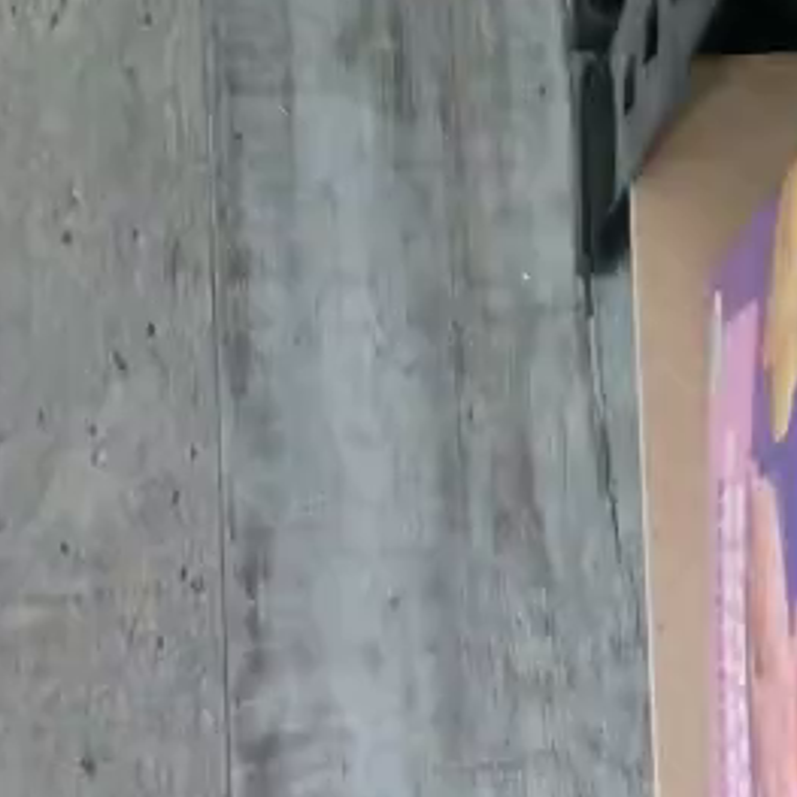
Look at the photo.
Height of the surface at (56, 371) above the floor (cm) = 0.0
